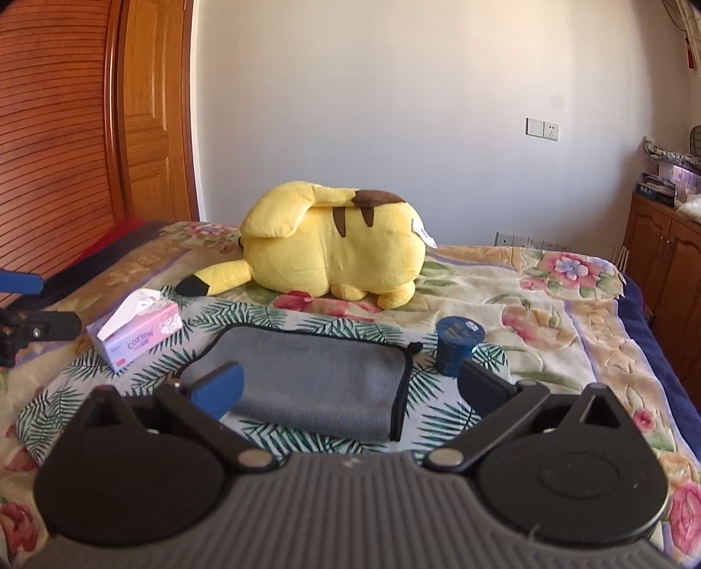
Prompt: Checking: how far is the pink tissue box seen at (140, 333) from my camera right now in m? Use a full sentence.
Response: In camera coordinates, the pink tissue box seen at (140, 333) has a depth of 0.415 meters.

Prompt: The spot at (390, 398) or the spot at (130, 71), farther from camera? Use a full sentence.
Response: Of the pair the spot at (390, 398) and the spot at (130, 71), the one farther out is the spot at (130, 71).

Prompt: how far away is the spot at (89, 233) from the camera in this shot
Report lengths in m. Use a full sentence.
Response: The spot at (89, 233) has a depth from the camera of 0.692 meters.

